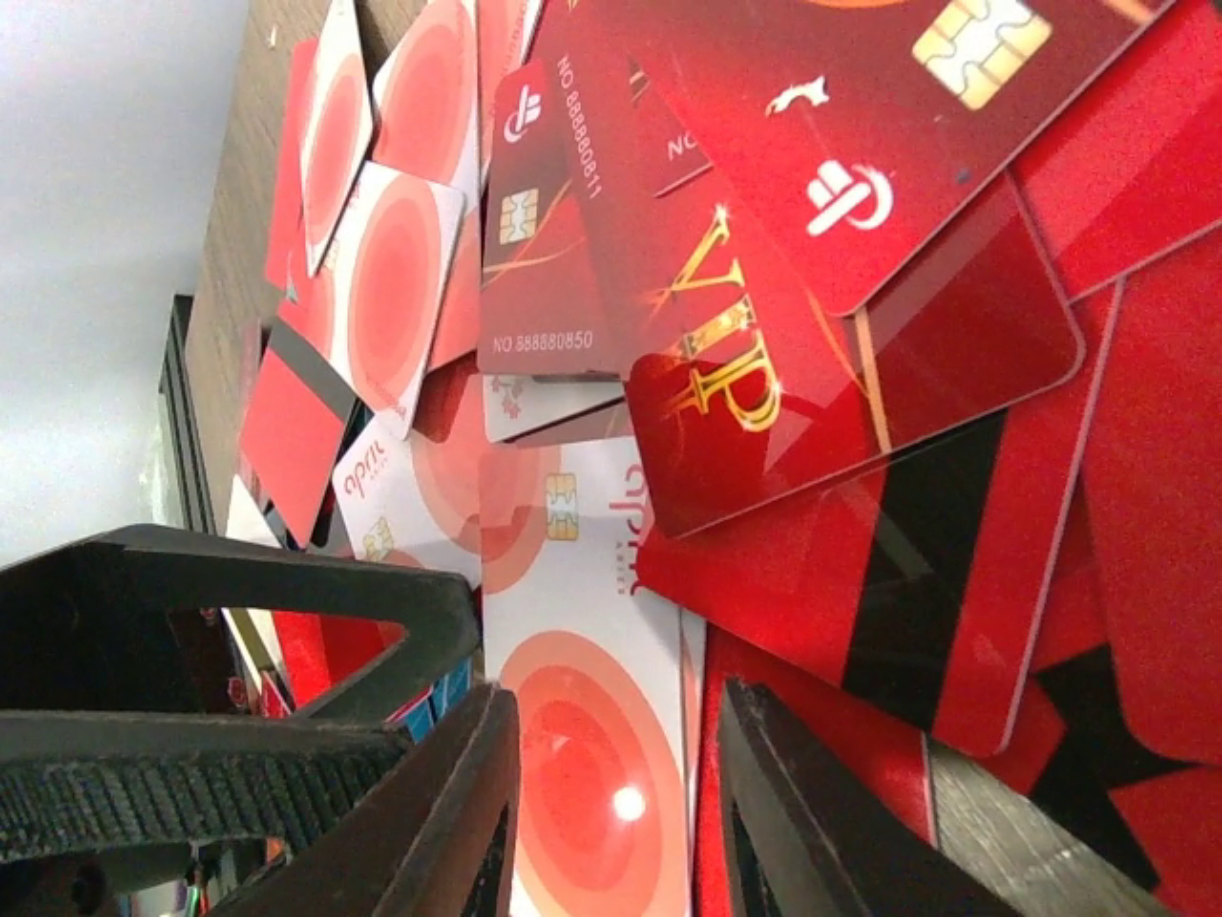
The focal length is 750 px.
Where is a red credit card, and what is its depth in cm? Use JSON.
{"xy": [541, 306], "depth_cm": 12.4}
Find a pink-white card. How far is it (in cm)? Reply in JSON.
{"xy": [587, 648], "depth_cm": 12.1}
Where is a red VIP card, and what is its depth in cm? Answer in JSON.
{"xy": [1117, 191], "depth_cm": 6.3}
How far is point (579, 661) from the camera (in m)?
0.123
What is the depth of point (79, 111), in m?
0.378
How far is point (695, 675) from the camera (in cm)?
10.3
